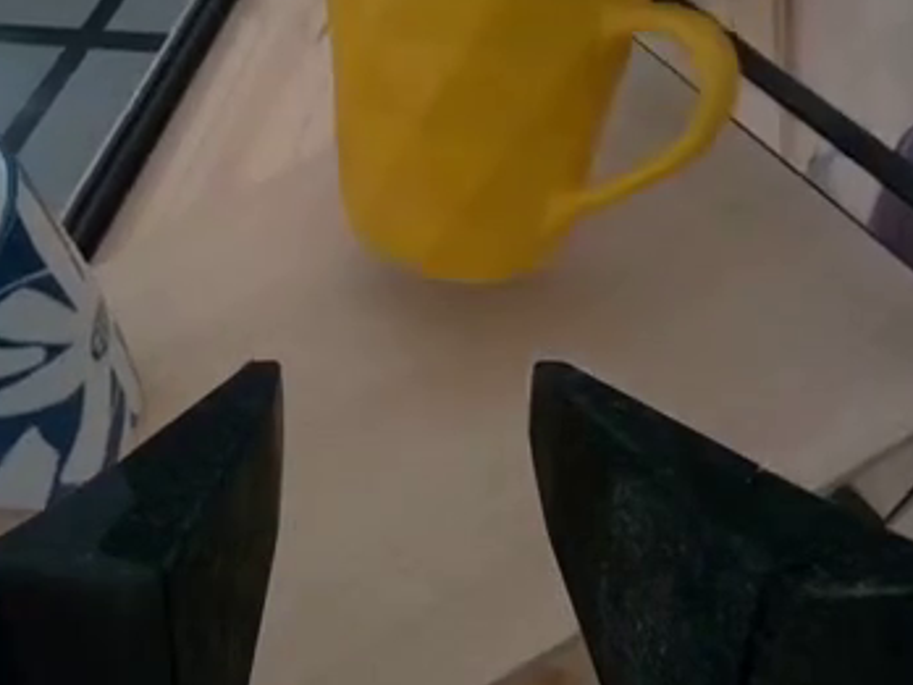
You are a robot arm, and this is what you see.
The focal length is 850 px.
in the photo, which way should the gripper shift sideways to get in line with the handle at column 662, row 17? right
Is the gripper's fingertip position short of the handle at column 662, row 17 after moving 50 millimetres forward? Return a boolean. True
